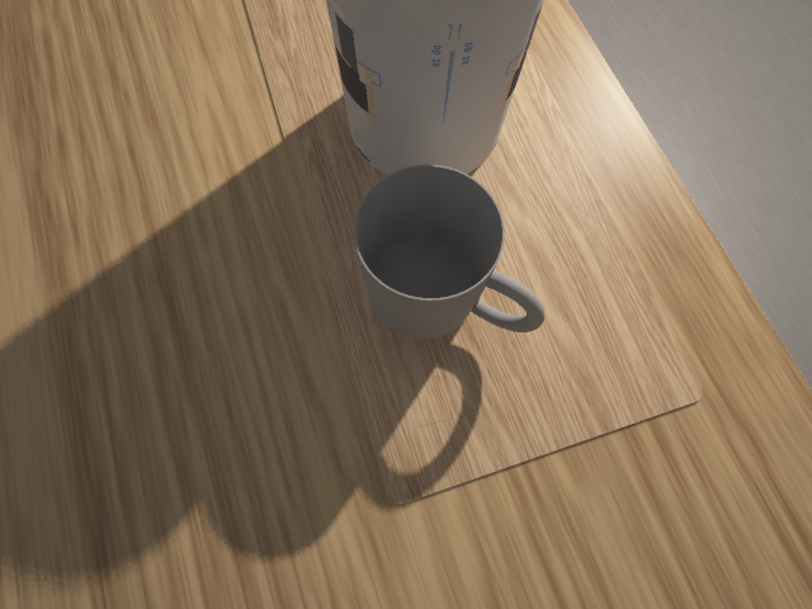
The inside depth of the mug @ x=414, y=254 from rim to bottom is 85 mm.
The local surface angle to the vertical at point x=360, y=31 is 1°.
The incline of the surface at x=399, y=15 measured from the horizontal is 89°.
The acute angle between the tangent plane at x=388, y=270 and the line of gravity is 90°.
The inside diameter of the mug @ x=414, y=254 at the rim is 77 mm.
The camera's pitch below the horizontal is 72°.
